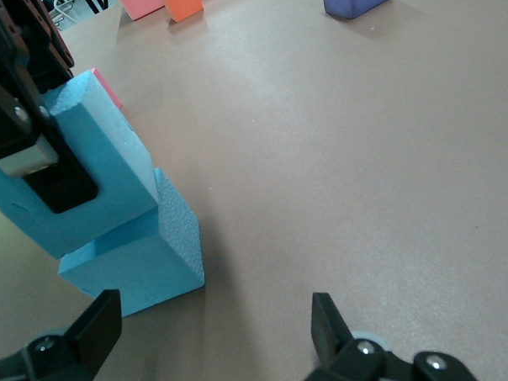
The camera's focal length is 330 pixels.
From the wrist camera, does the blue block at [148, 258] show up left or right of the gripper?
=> Should be left.
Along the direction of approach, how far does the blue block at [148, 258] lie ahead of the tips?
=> 1.9 centimetres or so.
